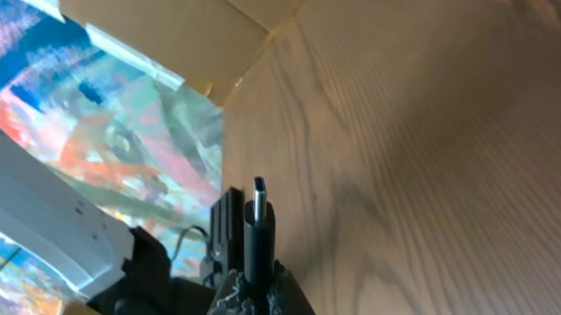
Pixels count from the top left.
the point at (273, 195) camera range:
19.3 inches
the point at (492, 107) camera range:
11.6 inches
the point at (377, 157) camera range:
14.5 inches
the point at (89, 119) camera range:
34.9 inches
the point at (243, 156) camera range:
24.7 inches
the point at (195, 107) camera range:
35.4 inches
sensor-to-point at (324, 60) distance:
21.6 inches
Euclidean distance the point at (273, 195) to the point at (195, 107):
19.2 inches
